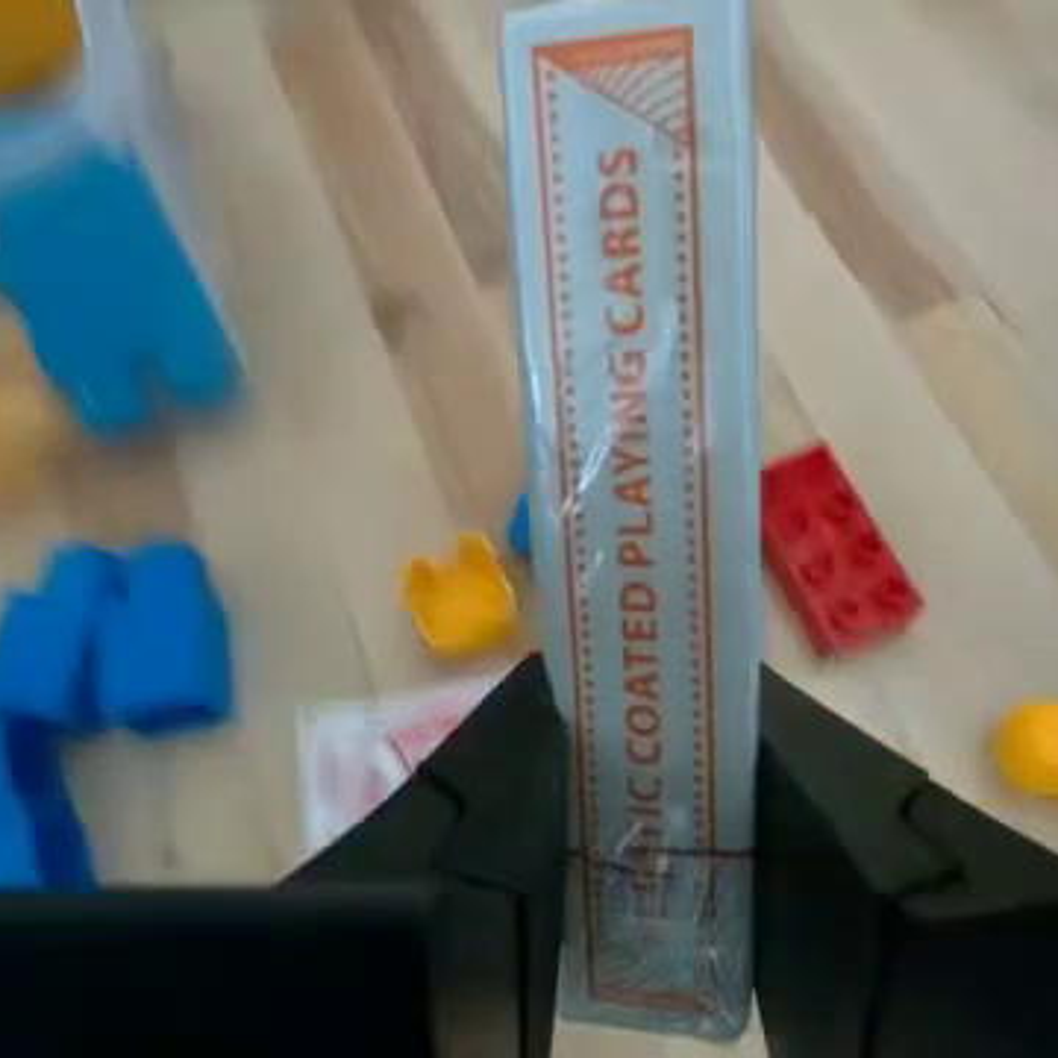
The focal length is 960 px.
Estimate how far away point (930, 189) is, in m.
0.376
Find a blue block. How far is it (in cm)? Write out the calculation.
Position in the image: (163, 674)
Opposite edges: (164, 542), (164, 733)
Span in pixels = 733 - 542 = 191 px
True span ≈ 6.1 cm
Depth = focal length · true span / span in pixels = 960 · 6.1 / 191 = 30.7 cm
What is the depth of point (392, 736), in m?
0.288
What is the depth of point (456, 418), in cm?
35.3
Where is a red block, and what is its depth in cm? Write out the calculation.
Position in the image: (856, 601)
Opposite edges: (773, 464), (877, 638)
Span in pixels = √((877 - 773)² + (638 - 464)²) = 203 px
True span ≈ 6.4 cm
Depth = focal length · true span / span in pixels = 960 · 6.4 / 203 = 30.3 cm
